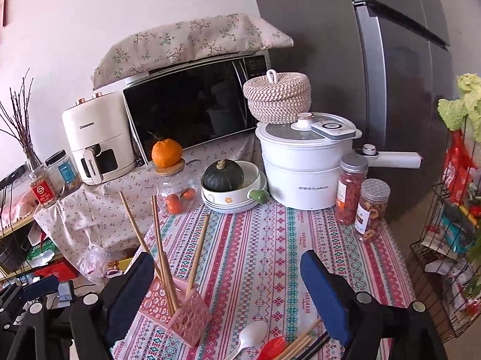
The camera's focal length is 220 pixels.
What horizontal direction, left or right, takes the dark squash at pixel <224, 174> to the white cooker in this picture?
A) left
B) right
B
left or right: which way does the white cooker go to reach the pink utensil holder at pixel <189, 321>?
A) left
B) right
A
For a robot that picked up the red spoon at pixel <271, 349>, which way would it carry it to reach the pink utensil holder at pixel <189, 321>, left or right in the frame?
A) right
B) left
B
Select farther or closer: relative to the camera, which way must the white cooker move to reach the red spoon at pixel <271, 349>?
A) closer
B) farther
A
